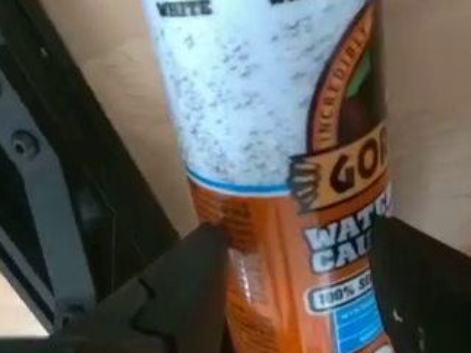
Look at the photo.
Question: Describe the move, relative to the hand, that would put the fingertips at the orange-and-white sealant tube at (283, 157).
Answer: left by 3 millimeters / up by 19 millimeters / back by 2 millimeters

